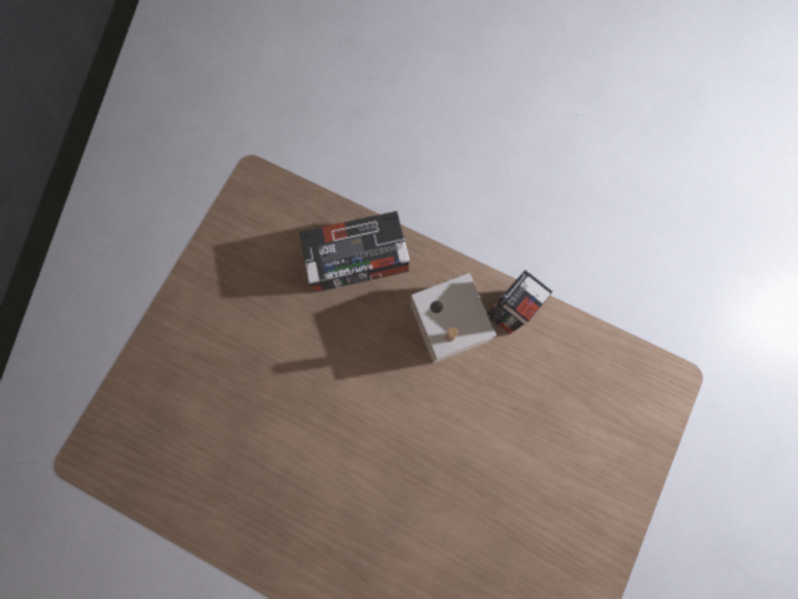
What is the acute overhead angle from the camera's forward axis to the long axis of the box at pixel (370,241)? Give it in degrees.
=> 79
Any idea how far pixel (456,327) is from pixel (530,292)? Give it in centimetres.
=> 8.0
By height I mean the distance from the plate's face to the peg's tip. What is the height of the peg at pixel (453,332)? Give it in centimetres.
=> 3.2
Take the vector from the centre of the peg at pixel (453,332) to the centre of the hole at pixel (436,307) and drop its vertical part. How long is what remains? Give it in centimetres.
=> 3.3
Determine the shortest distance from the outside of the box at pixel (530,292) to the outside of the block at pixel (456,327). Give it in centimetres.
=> 1.0
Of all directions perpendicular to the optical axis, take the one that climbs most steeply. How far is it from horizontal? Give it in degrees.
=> 12
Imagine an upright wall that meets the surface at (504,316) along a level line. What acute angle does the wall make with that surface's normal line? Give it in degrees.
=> 90
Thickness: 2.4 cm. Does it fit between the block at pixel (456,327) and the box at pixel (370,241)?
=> Yes
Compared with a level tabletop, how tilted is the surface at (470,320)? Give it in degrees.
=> 0
